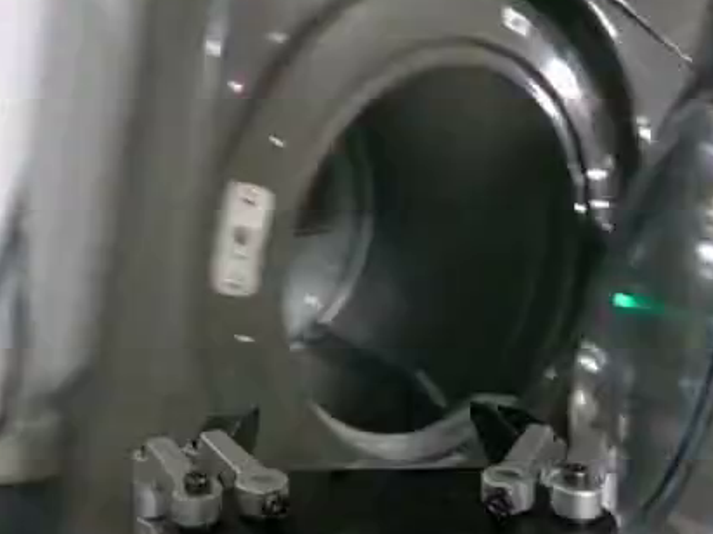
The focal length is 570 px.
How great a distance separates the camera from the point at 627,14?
1.970 feet

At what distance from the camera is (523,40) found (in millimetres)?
570

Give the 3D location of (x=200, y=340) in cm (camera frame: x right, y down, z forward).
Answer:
(-12.0, 5.7, 43.6)

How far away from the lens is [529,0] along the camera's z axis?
1.807 ft

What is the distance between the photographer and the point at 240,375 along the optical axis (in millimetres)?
464

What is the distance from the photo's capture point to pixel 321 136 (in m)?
0.466

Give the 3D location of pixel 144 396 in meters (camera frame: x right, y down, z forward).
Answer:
(-0.159, 0.097, 0.424)

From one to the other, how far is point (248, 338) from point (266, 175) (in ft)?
0.432

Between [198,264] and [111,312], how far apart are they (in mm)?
70

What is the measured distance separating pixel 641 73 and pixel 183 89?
499mm

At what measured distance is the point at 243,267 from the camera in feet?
1.479

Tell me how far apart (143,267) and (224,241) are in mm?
64

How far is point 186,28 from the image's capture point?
38.7 centimetres

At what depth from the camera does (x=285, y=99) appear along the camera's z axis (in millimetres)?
442

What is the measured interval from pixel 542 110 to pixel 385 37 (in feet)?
0.763

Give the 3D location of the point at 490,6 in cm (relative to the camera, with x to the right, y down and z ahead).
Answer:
(12.2, -23.8, 53.2)

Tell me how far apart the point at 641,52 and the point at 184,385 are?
57.5 centimetres

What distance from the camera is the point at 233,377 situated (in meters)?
0.460
